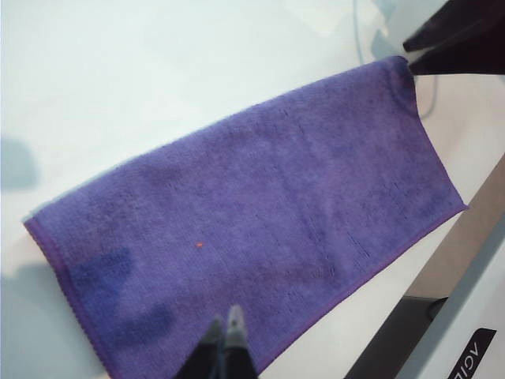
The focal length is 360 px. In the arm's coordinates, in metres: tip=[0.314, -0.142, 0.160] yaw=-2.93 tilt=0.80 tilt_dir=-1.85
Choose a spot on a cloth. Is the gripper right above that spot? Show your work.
Cloth: at (252, 212)
Going straight down, the gripper lands at: (149, 292)
Offset right in the picture ≈ 0.058 m
Offset up in the picture ≈ 0.048 m
Picture right, in the arm's axes = (cos(yaw), sin(yaw)) = (cos(-2.93), sin(-2.93)) = (-0.978, -0.210)
Picture up, in the arm's axes = (-sin(yaw), cos(yaw)) = (0.210, -0.978)
Move = offset right * picture right + offset up * picture up = 0.058 * (-0.978, -0.210) + 0.048 * (0.210, -0.978) = (-0.047, -0.059) m
Target = tip + move = (0.314, -0.142) + (-0.047, -0.059) = (0.267, -0.201) m
Length of the move = sqrt((-0.047)^2 + (-0.059)^2) = 0.075 m
Lined up (within 0.02 m)? 0.075 >= 0.02, so no
